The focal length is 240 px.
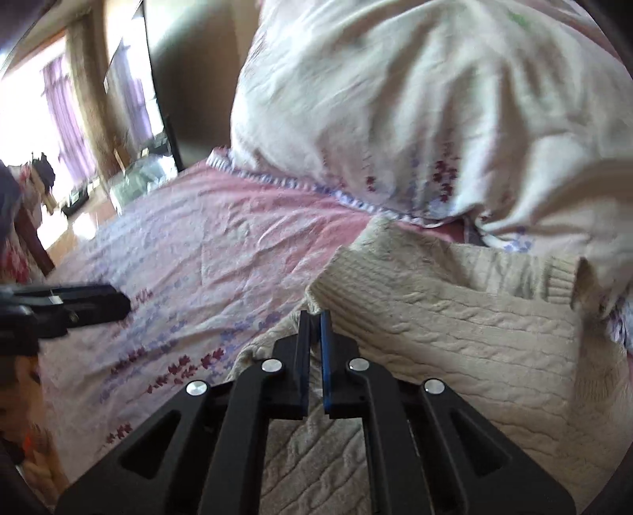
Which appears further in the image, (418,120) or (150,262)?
(150,262)

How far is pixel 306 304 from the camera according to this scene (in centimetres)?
17.0

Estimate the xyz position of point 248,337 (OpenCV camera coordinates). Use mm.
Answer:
(-49, 57, 166)

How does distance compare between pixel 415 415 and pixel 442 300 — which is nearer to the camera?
pixel 415 415

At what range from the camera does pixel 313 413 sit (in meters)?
0.120

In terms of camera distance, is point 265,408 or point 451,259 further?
point 451,259

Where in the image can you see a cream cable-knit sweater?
(455, 317)

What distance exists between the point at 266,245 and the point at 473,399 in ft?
0.695

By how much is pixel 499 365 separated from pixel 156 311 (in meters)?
0.269

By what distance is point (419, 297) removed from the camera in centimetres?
15.6

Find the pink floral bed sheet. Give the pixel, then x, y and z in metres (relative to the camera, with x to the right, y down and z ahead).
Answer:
(222, 246), at (-0.095, -0.013, 0.233)

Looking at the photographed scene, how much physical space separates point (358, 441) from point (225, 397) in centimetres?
8.5

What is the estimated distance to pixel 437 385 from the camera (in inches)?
2.53

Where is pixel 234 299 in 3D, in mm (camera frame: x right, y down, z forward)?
(-66, 33, 188)

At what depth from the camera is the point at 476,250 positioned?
0.162 metres

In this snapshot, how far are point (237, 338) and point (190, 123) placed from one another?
27.42 inches

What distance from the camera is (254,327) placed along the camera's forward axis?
0.563 ft

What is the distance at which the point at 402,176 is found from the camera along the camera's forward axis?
181 mm

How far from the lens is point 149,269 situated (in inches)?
8.54
